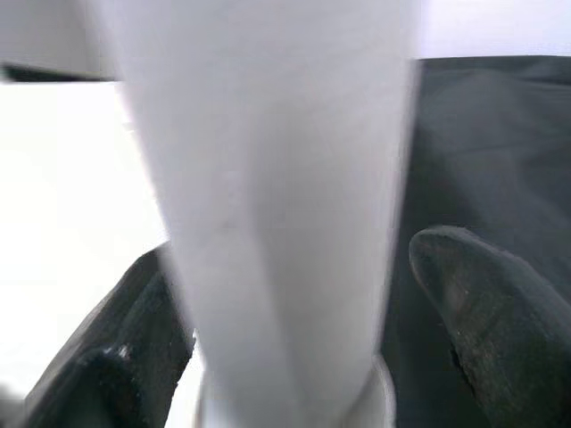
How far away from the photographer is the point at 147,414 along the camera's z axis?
0.208 feet

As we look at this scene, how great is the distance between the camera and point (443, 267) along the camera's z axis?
82mm

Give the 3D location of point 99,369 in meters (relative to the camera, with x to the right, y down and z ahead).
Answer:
(-0.030, 0.025, 0.057)

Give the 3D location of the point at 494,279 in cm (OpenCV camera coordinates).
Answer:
(3.9, 1.3, 6.7)

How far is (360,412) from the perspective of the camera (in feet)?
0.25

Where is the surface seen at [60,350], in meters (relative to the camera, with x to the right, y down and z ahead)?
(-0.038, 0.024, 0.060)

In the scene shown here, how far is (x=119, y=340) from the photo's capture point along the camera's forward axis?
0.06 meters

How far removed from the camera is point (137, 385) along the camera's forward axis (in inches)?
2.44

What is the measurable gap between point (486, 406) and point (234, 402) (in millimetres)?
48

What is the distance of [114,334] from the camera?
0.198ft

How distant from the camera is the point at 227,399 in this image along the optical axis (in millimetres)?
73

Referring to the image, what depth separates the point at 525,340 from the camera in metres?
0.06

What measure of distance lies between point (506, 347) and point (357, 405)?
31 mm

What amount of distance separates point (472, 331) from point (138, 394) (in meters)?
0.06

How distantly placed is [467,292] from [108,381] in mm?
68

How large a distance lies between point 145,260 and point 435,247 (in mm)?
66

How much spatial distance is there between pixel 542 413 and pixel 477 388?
0.01 meters

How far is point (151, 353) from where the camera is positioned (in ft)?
0.21
